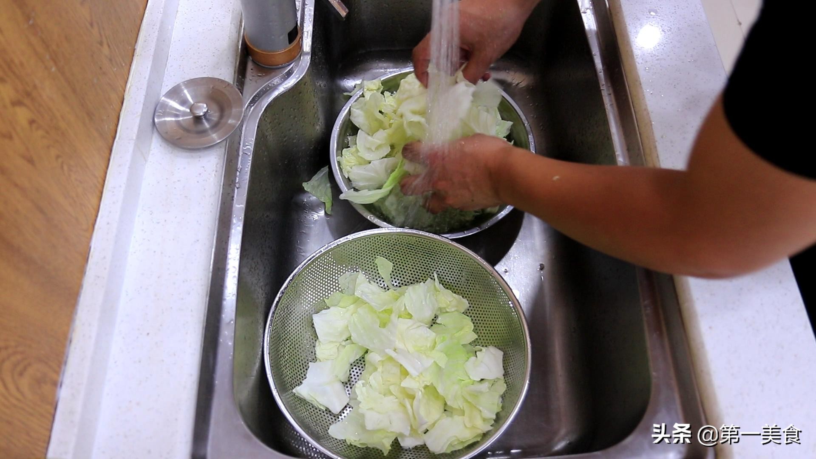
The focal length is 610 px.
**Question:** How far away does the colander rim located at column 347, row 181 sit from the point where this was shot (metres)?
**Answer:** About 0.701 m

**Question:** I'm wondering how far the colander with holes located at column 408, row 270 is from the colander rim located at column 347, row 181. Answer in metres.
**Answer:** About 0.126 m

**Question:** Which is the more distant of the colander with holes located at column 408, row 270 and the surface at column 26, row 43?
**Answer:** The colander with holes located at column 408, row 270

**Question:** farther from camera: the metal drain cover than the surface at column 141, row 343? Return a boolean.
**Answer:** True

**Question:** How far does the camera sit from the surface at column 148, row 121 (metres)?
**Answer:** About 0.577 m

**Question:** What's the distance from my viewpoint to the surface at column 100, row 282 (metres)?
**Answer:** About 0.499 m

**Question:** Tell me the distance between the metal drain cover located at column 199, row 112 and the surface at column 100, row 282. Answer in metres.
**Answer:** About 0.183 m

